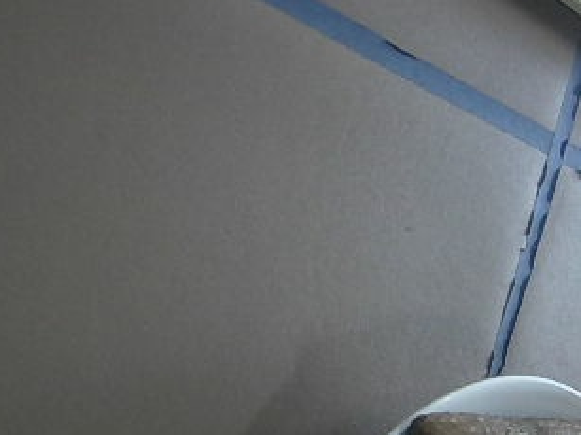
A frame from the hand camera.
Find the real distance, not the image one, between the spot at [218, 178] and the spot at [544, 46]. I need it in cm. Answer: About 15.3 cm.
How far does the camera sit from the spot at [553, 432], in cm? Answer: About 30.7 cm from the camera.
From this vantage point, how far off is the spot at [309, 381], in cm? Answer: The camera is 29.5 cm from the spot at [309, 381].
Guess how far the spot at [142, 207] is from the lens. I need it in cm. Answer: Estimated at 25.5 cm.
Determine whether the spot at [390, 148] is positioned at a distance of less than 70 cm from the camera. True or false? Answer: True
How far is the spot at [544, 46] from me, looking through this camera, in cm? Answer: I'd estimate 34.6 cm.
